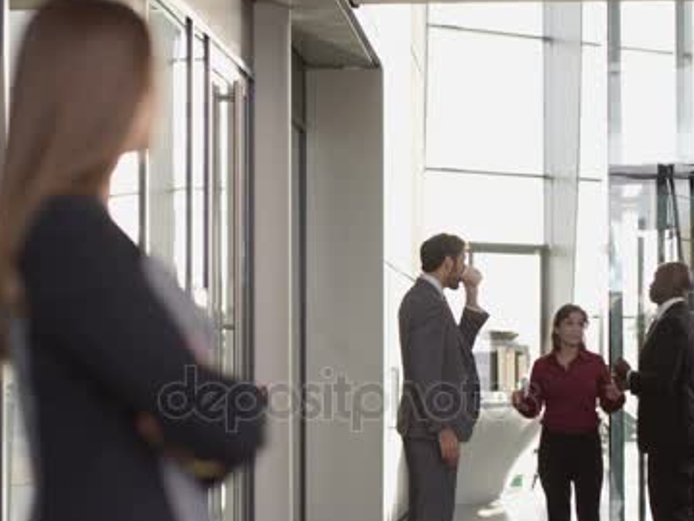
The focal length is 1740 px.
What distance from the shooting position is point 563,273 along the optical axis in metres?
19.3

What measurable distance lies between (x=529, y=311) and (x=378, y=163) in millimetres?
7774

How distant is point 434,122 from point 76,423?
16.9 meters

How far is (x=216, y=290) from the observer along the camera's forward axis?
8640 millimetres

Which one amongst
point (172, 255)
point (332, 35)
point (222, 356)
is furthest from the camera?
point (332, 35)

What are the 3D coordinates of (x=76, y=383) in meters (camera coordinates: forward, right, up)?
(1.80, -0.28, -0.13)

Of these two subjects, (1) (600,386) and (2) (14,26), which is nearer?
(2) (14,26)

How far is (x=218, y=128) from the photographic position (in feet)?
28.7

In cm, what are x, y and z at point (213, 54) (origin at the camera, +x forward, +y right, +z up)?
(850, -65, 100)

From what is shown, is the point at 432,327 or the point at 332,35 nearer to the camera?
the point at 432,327

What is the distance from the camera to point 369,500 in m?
11.9

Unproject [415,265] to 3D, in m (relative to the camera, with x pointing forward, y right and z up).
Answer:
(16.03, 0.63, -0.04)

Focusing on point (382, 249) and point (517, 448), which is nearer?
point (382, 249)

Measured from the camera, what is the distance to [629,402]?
34.1 feet

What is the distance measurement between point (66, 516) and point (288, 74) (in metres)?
8.18

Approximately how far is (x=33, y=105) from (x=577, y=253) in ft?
51.0

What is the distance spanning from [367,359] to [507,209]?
25.2 feet

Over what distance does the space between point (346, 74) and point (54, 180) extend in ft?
34.1

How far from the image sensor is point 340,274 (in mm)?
12000

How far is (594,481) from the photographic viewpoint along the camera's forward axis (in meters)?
7.76

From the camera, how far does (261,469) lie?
9607 millimetres

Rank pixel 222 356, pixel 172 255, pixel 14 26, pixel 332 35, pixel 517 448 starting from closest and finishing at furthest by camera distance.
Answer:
pixel 14 26, pixel 172 255, pixel 222 356, pixel 332 35, pixel 517 448

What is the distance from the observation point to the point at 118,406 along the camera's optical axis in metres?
1.81
